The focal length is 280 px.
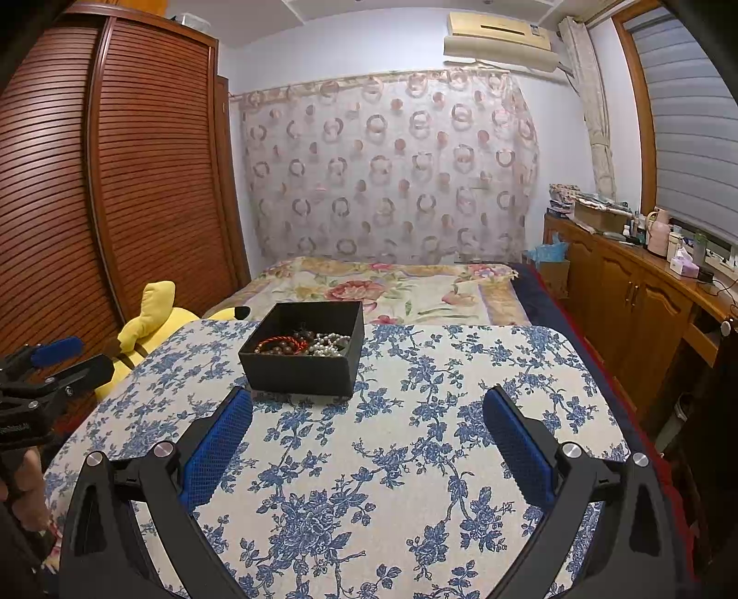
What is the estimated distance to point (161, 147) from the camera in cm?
76.3

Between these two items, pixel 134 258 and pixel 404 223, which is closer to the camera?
pixel 134 258

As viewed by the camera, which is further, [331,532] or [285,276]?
[285,276]

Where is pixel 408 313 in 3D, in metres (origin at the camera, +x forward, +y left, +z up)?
(1.063, -0.156, -0.008)

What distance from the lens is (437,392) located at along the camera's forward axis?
0.981ft

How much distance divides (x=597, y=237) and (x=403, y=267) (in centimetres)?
115.8

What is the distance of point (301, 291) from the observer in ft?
4.245

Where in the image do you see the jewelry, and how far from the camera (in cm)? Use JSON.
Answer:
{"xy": [304, 343], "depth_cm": 35.5}

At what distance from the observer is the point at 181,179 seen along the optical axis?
92.1 cm

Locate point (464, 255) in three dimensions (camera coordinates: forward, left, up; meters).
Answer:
(2.106, -0.760, 0.438)

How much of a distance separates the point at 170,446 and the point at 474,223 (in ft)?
7.247

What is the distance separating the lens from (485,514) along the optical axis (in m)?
0.165

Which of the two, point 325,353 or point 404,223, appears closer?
point 325,353

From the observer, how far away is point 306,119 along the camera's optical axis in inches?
70.35

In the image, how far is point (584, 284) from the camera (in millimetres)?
1347

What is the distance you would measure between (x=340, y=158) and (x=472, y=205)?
41.20 inches

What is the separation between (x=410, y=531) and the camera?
0.540 feet

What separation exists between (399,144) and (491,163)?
2.268 ft
